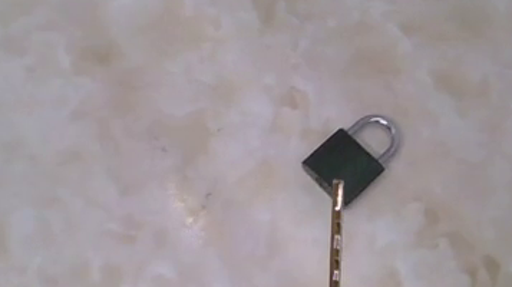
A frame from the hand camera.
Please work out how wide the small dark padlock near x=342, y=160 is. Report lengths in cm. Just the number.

3.1

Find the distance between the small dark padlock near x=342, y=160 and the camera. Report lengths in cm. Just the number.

28.3

